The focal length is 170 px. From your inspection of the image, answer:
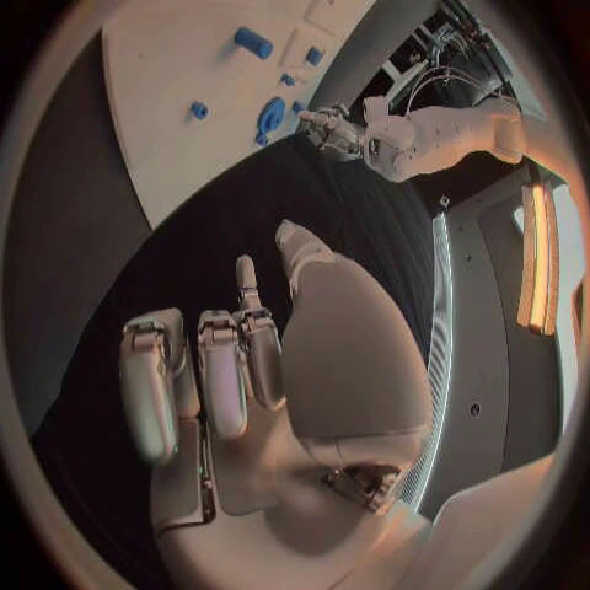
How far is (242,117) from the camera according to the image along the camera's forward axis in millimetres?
189

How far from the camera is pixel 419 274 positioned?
1233 millimetres

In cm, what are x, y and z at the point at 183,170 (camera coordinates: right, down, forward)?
(-14.7, -13.7, 17.3)

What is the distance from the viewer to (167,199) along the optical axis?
18.4 centimetres

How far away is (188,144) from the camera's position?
14.7cm

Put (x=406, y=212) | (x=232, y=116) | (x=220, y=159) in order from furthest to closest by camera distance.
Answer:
(x=406, y=212)
(x=220, y=159)
(x=232, y=116)

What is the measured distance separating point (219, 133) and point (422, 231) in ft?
6.893

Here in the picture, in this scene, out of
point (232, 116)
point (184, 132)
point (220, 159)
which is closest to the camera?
point (184, 132)

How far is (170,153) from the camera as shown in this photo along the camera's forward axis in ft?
0.434

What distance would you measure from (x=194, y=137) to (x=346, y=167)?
1.159 metres

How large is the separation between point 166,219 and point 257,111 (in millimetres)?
203

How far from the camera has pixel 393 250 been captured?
1.078 metres

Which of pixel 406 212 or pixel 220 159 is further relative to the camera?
pixel 406 212

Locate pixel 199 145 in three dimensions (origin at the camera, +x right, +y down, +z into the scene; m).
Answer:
(-0.121, -0.159, 0.165)

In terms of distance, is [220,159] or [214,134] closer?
[214,134]

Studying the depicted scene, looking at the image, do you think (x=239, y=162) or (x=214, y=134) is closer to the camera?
(x=214, y=134)

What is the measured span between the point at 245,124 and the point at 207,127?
8.2 cm

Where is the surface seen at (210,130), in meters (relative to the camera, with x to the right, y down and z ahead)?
(-0.105, -0.173, 0.161)

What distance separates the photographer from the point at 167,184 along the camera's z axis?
6.50 inches

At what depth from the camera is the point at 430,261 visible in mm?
1453

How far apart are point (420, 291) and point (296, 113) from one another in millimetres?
1494

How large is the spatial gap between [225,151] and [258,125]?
0.238 ft

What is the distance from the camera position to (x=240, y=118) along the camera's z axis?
0.612 ft
